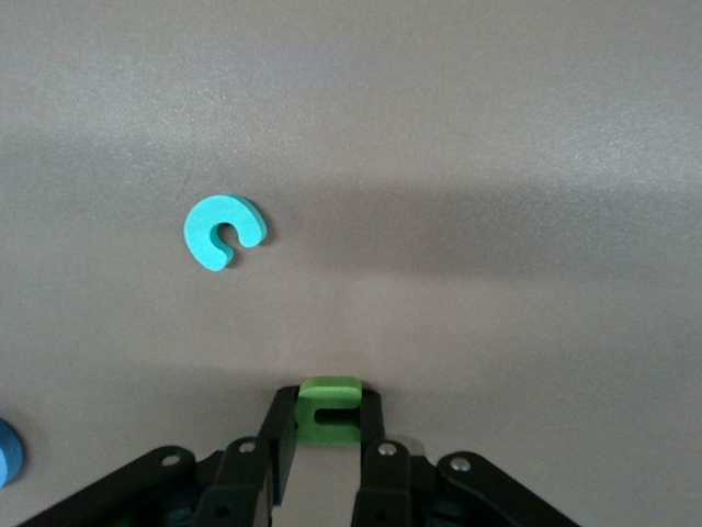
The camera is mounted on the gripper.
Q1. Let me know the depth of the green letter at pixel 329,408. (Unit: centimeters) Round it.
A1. The depth is 16 centimeters.

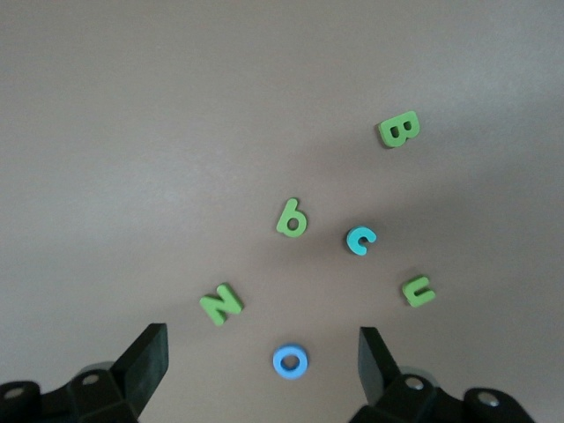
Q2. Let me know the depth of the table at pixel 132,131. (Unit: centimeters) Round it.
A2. The depth is 31 centimeters.

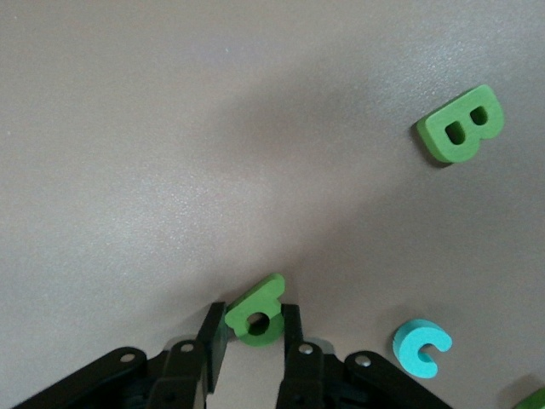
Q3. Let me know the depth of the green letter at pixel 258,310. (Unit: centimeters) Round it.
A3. The depth is 15 centimeters.

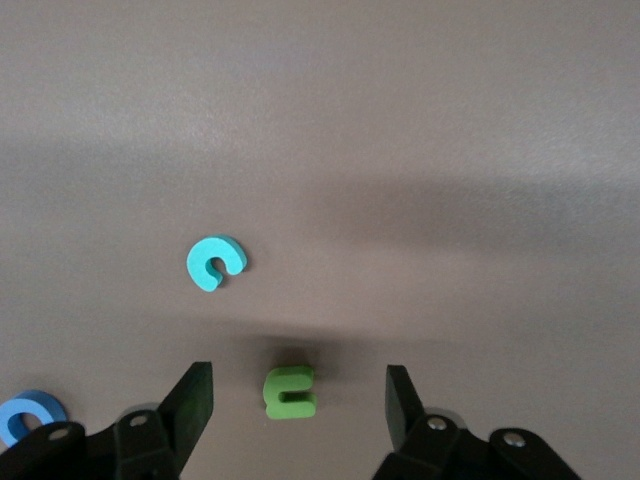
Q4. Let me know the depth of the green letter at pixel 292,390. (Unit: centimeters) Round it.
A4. The depth is 19 centimeters.

